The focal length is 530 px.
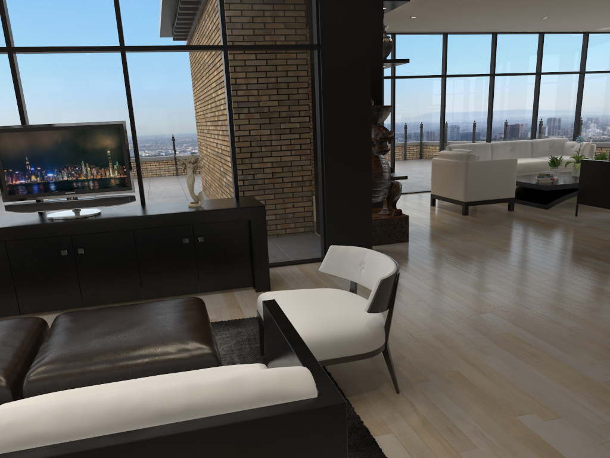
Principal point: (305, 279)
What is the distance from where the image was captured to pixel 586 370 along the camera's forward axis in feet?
9.59

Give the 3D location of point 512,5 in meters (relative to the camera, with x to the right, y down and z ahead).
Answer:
(2.77, -3.66, 7.02)

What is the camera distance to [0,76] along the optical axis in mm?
4252

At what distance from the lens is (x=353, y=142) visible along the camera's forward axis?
5.08 meters

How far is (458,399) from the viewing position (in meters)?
2.68

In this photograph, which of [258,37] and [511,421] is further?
[258,37]

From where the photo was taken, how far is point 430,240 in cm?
610

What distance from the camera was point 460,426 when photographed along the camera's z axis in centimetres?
245

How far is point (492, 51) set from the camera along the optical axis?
9.50 meters

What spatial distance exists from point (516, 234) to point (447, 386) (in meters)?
3.96

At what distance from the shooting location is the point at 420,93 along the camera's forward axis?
9356 millimetres

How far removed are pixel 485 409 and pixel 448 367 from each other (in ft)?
1.55

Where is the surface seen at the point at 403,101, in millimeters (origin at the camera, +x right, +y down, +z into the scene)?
(1746, -3145, 9313)

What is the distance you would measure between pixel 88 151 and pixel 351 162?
2379 mm

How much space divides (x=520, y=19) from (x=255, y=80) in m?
5.54

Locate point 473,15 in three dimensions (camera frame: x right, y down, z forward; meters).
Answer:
(2.46, -3.84, 7.67)

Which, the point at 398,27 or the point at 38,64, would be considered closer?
the point at 38,64

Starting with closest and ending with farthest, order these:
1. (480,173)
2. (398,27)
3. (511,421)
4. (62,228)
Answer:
1. (511,421)
2. (62,228)
3. (480,173)
4. (398,27)

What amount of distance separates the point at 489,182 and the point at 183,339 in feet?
20.1

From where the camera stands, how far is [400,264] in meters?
5.15

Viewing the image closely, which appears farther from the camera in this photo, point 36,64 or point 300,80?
point 300,80

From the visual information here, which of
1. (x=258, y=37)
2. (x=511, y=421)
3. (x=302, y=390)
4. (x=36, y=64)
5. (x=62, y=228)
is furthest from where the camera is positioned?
(x=258, y=37)

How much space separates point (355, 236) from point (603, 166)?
3.51 meters
